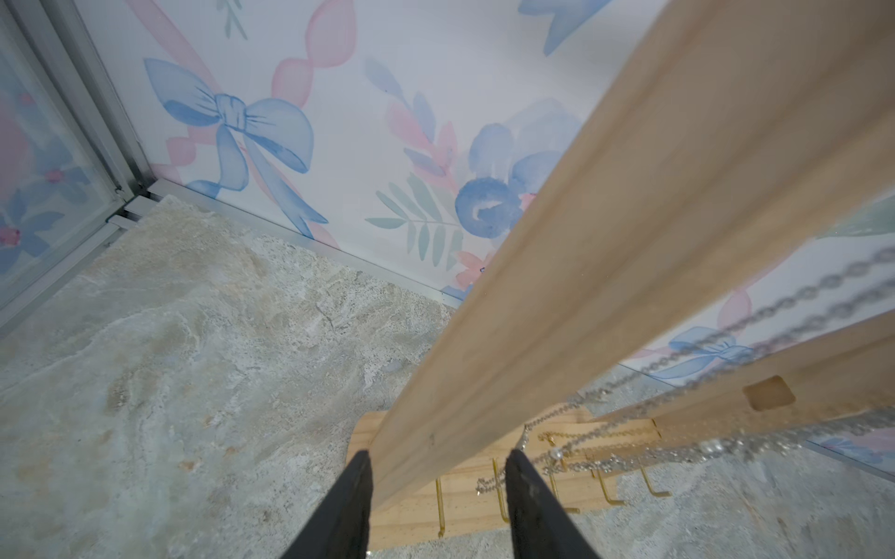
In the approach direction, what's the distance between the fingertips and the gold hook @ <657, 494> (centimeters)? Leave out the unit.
12.9

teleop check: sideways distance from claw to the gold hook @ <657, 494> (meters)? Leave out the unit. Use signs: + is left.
-0.219

